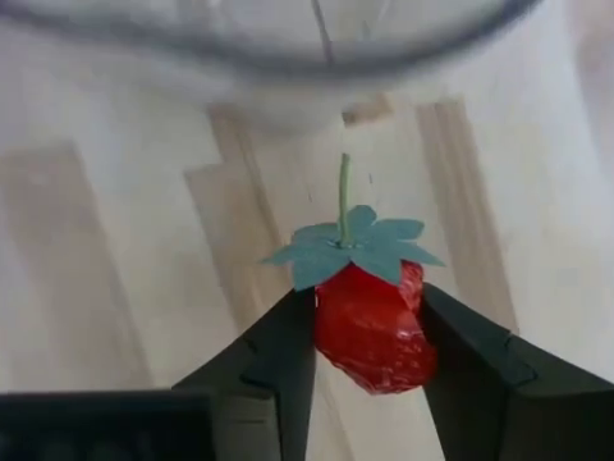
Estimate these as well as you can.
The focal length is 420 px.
[request] Where along the depth axis is the tupperware at x=311, y=53, counting from the camera (cm)?
[reply] roughly 14.2 cm
[request] Give me the range from the camera to the surface at x=291, y=389. Answer in cm.
[reply] roughly 6.3 cm
[request] How far back from the lens is the surface at x=494, y=155 (cm)?
[reply] roughly 14.6 cm
[request] Is the surface at x=583, y=197 more than 29 cm from where the picture was taken?
[reply] no
[request] Quick one: depth of the surface at x=358, y=319 (cm)?
[reply] roughly 8.5 cm
[request] From the surface at x=69, y=213, how far is the tupperware at x=311, y=53 (cm)?
[reply] roughly 9.7 cm
[request] The surface at x=554, y=167 is how far from the camera (cm)?
[reply] roughly 14.6 cm
